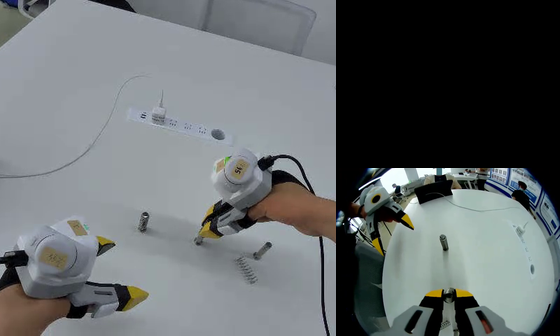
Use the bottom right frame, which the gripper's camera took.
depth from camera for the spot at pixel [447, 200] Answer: 13.4 in from the camera.
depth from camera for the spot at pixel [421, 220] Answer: 10.9 in from the camera.
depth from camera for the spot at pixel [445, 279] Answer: 6.9 in from the camera.
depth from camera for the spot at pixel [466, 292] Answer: 3.5 in from the camera.
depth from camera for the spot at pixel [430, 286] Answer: 6.7 in from the camera.
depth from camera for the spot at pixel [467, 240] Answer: 8.4 in from the camera.
